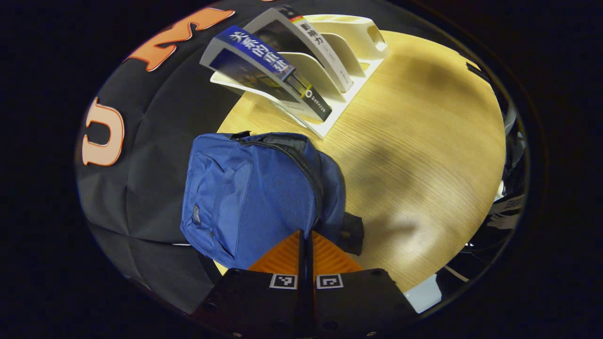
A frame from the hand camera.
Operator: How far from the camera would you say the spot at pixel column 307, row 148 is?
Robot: 0.211 meters.
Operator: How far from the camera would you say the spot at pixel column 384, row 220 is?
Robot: 0.174 meters.
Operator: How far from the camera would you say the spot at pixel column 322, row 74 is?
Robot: 0.176 meters.
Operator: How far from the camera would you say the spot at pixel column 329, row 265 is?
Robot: 0.082 meters.
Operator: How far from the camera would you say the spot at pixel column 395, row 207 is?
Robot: 0.170 meters.
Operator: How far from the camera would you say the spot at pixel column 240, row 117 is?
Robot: 0.449 meters.
